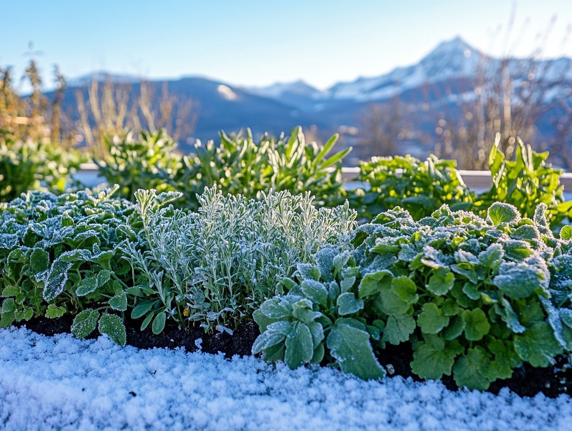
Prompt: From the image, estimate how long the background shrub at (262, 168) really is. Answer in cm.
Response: Looks like 45.1 cm.

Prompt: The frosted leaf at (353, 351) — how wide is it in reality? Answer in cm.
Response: Around 5.4 cm across.

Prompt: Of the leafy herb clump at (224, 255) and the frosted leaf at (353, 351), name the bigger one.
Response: The leafy herb clump, in real size.

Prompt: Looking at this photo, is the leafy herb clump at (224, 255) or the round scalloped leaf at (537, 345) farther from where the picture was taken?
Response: Farther: the leafy herb clump

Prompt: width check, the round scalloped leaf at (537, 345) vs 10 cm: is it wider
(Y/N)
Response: N

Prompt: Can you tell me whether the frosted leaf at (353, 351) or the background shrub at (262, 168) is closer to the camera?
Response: The nearer one is the frosted leaf.

